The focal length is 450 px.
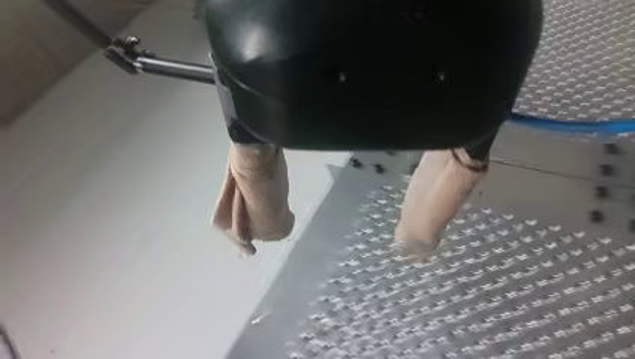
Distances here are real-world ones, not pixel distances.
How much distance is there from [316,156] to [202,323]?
0.230 m

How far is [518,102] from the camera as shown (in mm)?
535

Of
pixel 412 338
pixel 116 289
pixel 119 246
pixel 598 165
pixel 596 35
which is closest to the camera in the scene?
pixel 412 338

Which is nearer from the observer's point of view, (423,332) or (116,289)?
(423,332)

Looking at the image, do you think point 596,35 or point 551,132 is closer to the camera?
point 551,132

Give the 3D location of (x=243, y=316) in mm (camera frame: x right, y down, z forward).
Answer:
(-74, 114, 423)

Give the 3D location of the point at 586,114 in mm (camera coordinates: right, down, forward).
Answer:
(288, -87, 499)

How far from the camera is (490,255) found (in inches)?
16.21

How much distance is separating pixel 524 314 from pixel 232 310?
256mm

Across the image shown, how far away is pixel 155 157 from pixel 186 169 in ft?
0.220

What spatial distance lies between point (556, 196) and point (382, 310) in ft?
0.663

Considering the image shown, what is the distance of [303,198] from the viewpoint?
1.656 ft

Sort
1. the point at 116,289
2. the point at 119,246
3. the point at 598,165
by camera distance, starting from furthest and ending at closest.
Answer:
the point at 119,246, the point at 116,289, the point at 598,165

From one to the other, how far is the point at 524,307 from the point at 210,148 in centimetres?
42.1

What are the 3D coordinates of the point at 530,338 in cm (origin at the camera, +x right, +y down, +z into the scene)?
(16.2, 11.3, 35.6)

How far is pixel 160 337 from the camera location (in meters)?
0.427

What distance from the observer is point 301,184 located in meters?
0.520

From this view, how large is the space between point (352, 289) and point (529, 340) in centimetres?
14.9

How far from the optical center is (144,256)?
19.88 inches

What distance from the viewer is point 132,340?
43.3 centimetres

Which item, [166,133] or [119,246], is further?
[166,133]

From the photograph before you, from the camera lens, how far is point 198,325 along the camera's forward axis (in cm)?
42.7

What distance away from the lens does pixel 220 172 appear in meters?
0.573
